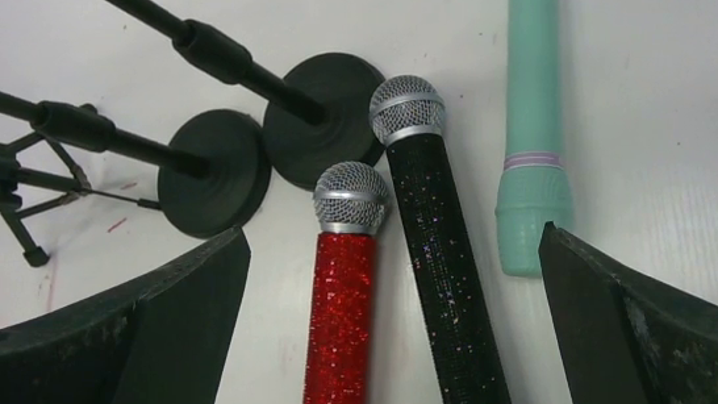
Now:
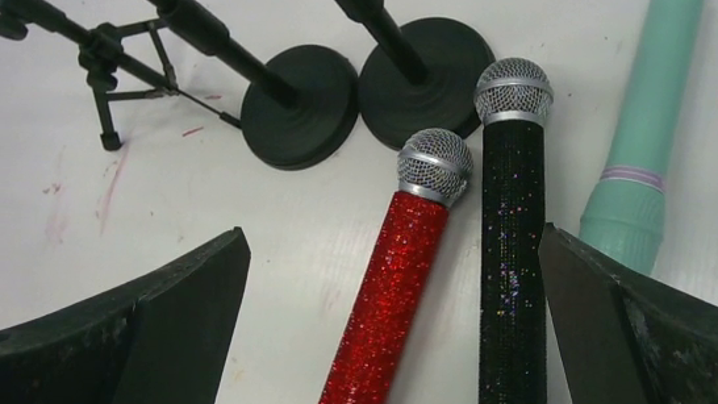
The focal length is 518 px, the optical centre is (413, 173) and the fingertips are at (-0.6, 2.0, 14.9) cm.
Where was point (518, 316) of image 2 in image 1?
[460, 323]
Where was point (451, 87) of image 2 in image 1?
[350, 118]
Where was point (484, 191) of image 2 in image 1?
[401, 211]
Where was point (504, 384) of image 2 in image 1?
[463, 392]
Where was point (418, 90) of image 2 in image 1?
[319, 129]
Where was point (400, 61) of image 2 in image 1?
[292, 107]
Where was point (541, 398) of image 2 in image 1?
[502, 396]
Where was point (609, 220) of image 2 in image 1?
[520, 208]
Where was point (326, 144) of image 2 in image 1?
[247, 203]
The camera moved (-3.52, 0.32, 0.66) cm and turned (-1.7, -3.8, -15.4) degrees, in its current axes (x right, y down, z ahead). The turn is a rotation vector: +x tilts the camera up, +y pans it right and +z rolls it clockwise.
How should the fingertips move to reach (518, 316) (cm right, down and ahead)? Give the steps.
Same point in image 1: (460, 323)
Lens distortion: small
With the camera's turn undone = (460, 323) rotated by (1.7, 3.8, 15.4) degrees = (454, 319)
Shift in x = 454 - 518 = -64 px
Pixels from centre = 454 - 413 = 41 px
Depth = (focal length × move right - pixels from centre × move ahead) / shift = (518 × (-3.52) - 41 × 0.66) / (-64) = (-1823.36 - 27.06) / (-64) = -1850.42 / (-64) = 28.9 cm
Right of the camera = (x - centre x) × depth / focal length = (518 - 413) × 28.9 / 518 = 5.9 cm
Down from the camera = (y - centre y) × depth / focal length = (316 - 173) × 28.9 / 518 = 8.0 cm
From the fingertips = (right, down, depth) - fingertips = (5.9, 8.0, 28.9) - (-0.6, 2.0, 14.9) = (6.5, 6.0, 14.0) cm
Between the fingers? no
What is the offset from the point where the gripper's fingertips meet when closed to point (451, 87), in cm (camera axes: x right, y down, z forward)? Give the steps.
Same point in image 1: (350, 118)
Lens distortion: small
With the camera's turn undone = (350, 118) rotated by (1.7, 3.8, 15.4) degrees = (403, 93)
Shift in x = 403 - 451 = -48 px
Pixels from centre = 403 - 413 = -10 px
Depth = (focal length × move right - pixels from centre × move ahead) / shift = (518 × (-3.52) - (-10) × 0.66) / (-48) = (-1823.36 - (-6.6)) / (-48) = -1816.76 / (-48) = 37.8 cm
Right of the camera = (x - centre x) × depth / focal length = (451 - 413) × 37.8 / 518 = 2.8 cm
Down from the camera = (y - centre y) × depth / focal length = (87 - 173) × 37.8 / 518 = -6.3 cm
From the fingertips = (right, down, depth) - fingertips = (2.8, -6.3, 37.8) - (-0.6, 2.0, 14.9) = (3.4, -8.3, 22.9) cm
Between the fingers? no
